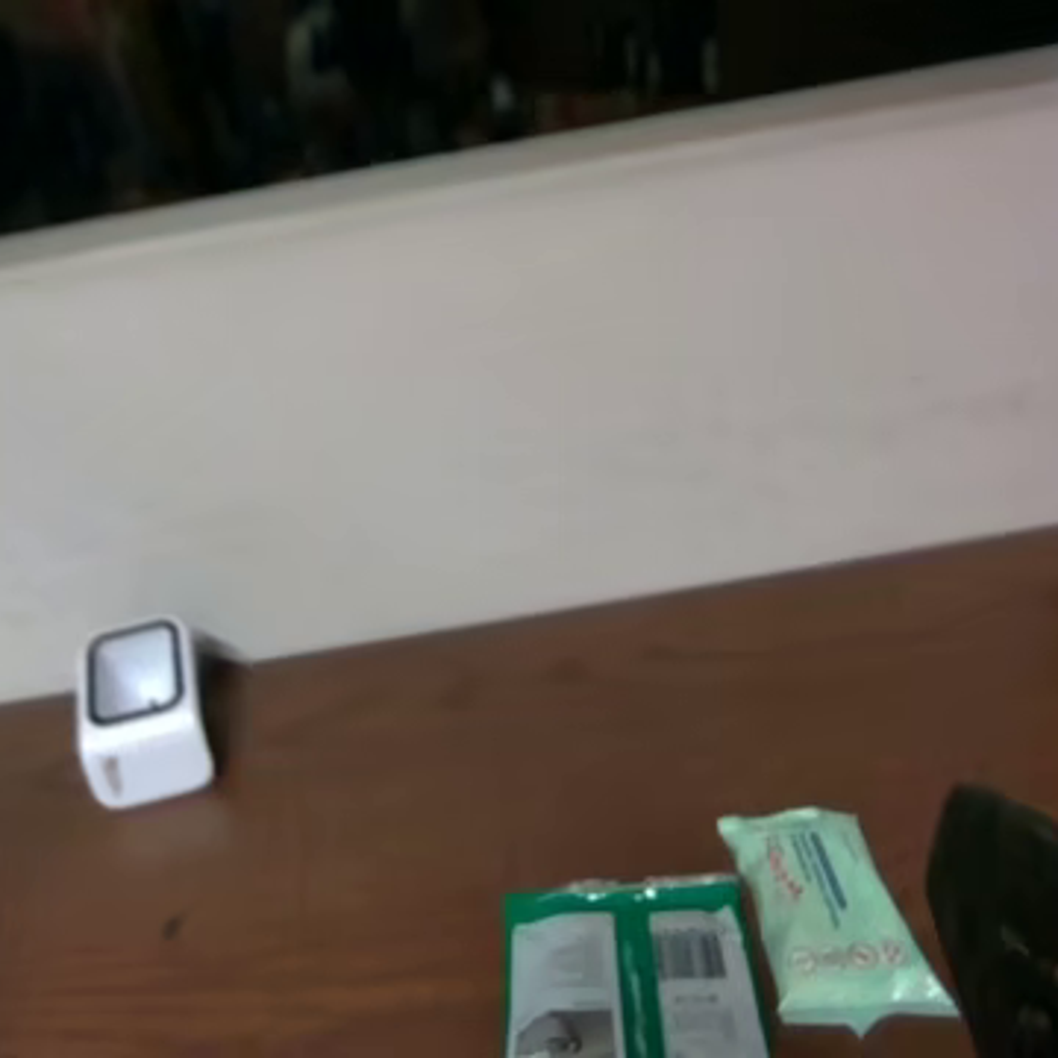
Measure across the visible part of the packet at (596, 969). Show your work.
Actual size ~ 13.0 cm
Edge pixels: (511, 971), (752, 966)
Size in the image = sqrt((752 - 511)**2 + (971 - 966)**2) = 241 px
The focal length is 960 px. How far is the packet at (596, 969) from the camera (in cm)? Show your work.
Distance = focal length * actual size / size in the image = 960 * 13.0 / 241 = 51.8 cm
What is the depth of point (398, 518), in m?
0.782
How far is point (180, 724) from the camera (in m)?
0.690
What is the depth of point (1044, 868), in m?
0.077
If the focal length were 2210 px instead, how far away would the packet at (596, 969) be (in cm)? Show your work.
Distance = focal length * actual size / size in the image = 2210 * 13.0 / 241 = 119.2 cm
